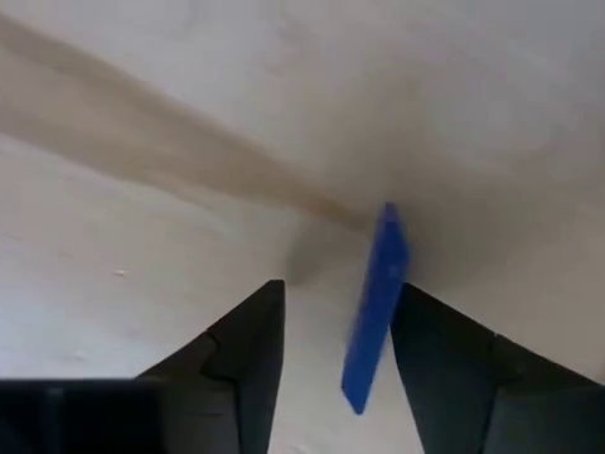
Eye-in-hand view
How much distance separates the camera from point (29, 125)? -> 10.7 cm.
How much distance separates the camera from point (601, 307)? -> 9.9 cm.
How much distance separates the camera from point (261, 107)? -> 9.8 cm.
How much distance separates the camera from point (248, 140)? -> 10.0 cm.
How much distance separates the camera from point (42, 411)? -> 3.4 cm.
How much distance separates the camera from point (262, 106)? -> 9.8 cm.
